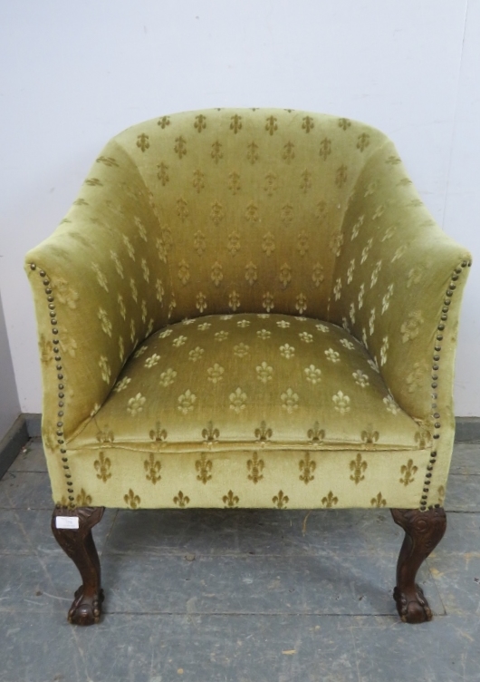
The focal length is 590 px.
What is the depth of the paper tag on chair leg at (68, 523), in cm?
105.6
